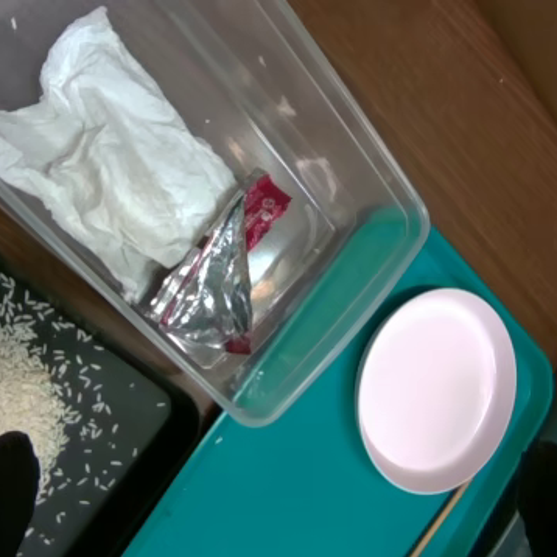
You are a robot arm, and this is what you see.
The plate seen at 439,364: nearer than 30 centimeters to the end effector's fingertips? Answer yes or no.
no
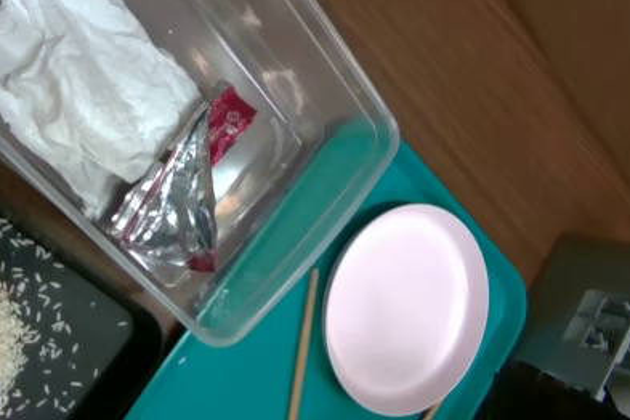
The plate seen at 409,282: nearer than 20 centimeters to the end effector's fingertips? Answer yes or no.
no
